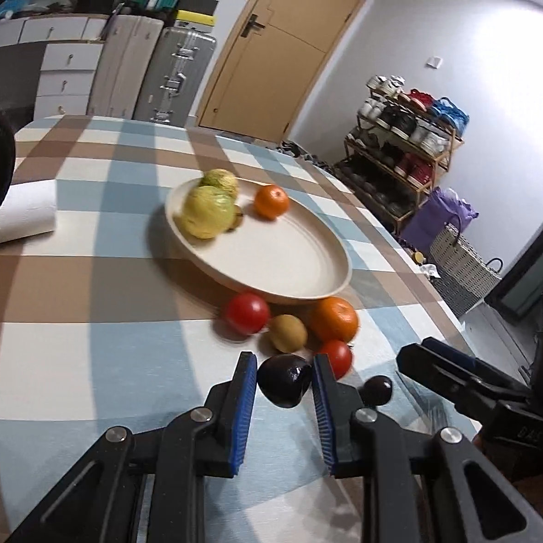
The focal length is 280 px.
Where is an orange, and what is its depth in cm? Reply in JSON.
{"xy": [333, 320], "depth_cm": 24.4}
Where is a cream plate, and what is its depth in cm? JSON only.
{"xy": [292, 257], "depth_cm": 33.8}
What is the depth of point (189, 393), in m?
0.17
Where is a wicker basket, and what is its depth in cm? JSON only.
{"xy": [450, 251], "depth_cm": 116.4}
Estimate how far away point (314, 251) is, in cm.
37.1
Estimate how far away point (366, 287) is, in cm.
37.9
